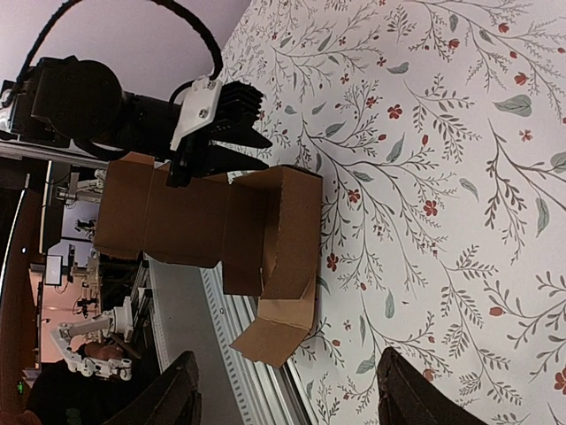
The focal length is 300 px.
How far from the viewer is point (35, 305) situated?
269.9 centimetres

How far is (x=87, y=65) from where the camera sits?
0.162m

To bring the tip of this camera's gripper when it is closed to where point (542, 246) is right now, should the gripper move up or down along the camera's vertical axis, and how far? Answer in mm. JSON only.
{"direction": "up", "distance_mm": 28}

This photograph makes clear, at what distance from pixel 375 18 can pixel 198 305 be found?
1.887ft

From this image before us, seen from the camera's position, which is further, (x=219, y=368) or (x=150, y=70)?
(x=150, y=70)

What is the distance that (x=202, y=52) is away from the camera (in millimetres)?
711

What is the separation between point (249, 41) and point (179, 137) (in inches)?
17.56

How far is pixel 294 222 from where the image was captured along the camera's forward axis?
306 mm

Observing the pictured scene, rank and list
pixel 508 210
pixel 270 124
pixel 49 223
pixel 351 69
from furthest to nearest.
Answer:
pixel 49 223, pixel 270 124, pixel 351 69, pixel 508 210

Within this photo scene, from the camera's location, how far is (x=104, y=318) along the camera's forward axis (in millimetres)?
980

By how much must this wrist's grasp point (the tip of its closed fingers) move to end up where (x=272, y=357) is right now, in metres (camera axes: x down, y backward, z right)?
(0.108, -0.212, -0.014)

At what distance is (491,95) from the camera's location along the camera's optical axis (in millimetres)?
197

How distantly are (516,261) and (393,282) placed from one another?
0.367 feet

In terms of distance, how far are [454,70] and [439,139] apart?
0.226ft

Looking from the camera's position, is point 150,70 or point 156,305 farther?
point 156,305

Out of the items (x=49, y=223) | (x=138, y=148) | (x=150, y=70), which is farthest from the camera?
(x=49, y=223)

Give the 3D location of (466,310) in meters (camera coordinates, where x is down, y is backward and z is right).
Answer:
(0.077, -0.197, 0.142)

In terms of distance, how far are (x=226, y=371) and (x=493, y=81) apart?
21.04 inches

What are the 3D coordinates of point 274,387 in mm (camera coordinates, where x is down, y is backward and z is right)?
(237, -359, -13)

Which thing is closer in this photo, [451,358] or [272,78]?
[451,358]

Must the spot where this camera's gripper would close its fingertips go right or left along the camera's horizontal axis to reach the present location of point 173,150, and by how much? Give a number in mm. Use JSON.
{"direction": "left", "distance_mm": 100}

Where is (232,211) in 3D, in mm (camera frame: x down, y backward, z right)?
(1, -377, -65)

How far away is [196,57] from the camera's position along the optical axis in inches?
28.23

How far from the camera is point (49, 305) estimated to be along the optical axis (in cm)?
282.4

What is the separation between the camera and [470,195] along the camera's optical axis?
20.9cm

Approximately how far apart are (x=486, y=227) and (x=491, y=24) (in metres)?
0.184

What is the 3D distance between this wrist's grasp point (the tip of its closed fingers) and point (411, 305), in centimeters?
18.2
